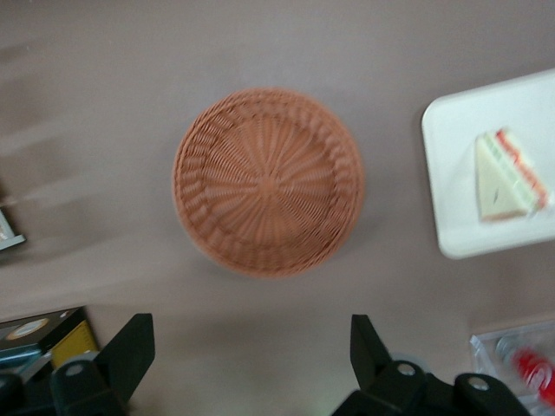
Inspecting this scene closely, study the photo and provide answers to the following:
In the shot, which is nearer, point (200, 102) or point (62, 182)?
point (200, 102)

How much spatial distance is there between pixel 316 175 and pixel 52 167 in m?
0.453

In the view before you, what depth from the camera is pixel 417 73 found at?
1.703 ft

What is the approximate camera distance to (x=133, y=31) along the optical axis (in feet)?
1.709

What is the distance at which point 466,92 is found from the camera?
0.522 meters

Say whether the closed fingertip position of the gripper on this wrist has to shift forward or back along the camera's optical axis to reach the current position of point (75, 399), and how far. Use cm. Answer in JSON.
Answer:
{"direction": "back", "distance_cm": 7.4}

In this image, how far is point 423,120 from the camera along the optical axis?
1.724ft

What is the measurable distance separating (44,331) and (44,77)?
417mm

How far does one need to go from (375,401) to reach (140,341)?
9.5 centimetres

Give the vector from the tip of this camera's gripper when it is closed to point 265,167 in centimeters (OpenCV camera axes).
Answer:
(-1.1, -12.5, 38.1)

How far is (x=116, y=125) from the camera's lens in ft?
1.819

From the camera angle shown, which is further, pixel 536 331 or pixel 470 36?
pixel 536 331

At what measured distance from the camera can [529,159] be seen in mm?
539

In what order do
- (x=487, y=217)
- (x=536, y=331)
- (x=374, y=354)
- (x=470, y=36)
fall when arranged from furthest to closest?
(x=536, y=331), (x=487, y=217), (x=470, y=36), (x=374, y=354)

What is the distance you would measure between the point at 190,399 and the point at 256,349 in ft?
0.594

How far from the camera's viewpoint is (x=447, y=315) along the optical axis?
24.01 inches

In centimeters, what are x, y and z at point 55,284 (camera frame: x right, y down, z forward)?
(-42.0, 13.6, 62.7)

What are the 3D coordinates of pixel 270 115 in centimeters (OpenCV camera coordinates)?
(-1.5, -15.1, 52.4)

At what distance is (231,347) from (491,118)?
1.974ft

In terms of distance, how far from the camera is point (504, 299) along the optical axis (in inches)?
23.58

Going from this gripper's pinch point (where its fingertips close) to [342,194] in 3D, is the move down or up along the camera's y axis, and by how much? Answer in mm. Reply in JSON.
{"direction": "up", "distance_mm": 81}

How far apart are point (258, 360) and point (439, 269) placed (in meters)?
0.376

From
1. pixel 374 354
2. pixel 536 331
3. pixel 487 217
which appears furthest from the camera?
pixel 536 331

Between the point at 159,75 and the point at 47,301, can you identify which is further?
the point at 47,301

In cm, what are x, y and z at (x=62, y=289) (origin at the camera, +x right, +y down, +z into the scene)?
(-41.0, 14.4, 62.8)

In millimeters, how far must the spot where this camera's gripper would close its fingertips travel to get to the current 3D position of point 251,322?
492

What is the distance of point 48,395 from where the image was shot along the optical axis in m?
0.097
